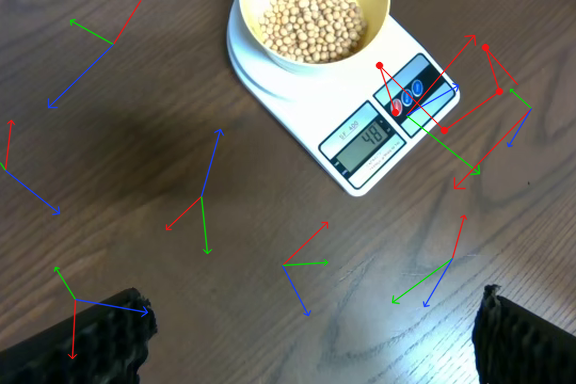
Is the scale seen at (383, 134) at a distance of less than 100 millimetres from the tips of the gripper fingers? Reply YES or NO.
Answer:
NO
